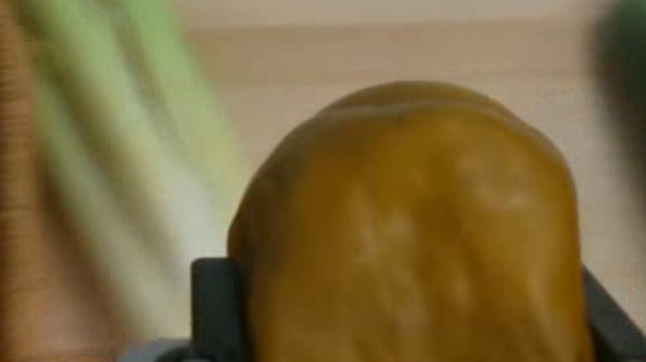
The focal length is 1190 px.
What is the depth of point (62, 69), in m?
0.409
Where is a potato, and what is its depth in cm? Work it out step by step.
Pixel: (416, 294)
Opposite edges: (249, 316), (582, 279)
Size in pixels = sqrt((582 - 249)**2 + (316 - 279)**2) = 335 px
Real size ~ 4.2 cm
Distance from the camera = focal length * real size / size in pixels = 1190 * 4.2 / 335 = 14.9 cm
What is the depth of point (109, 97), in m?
0.401
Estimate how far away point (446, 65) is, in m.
0.436
